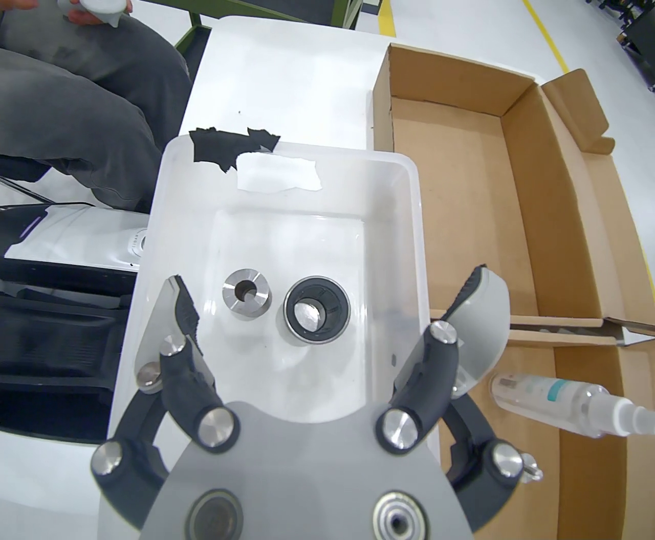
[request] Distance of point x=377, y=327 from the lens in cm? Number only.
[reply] 23.9
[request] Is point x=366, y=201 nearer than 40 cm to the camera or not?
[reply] yes
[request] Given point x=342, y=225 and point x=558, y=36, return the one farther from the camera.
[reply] point x=558, y=36
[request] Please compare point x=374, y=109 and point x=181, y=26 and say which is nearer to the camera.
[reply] point x=374, y=109
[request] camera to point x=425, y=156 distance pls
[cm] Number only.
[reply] 31.9
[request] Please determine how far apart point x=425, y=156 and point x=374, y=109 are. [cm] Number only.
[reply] 9.4
